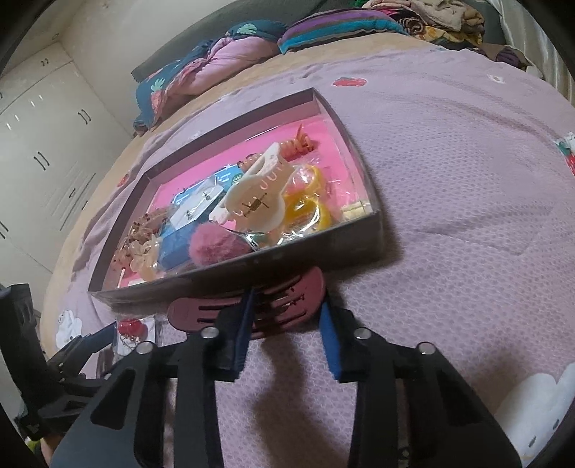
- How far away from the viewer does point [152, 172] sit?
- ~31.2 cm.
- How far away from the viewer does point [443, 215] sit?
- ~11.1 cm.
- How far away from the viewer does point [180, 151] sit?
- ~29.3 cm.
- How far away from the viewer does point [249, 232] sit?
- ~13.9 cm.
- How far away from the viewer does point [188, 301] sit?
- ~13.2 cm.
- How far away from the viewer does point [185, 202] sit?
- ~21.7 cm.
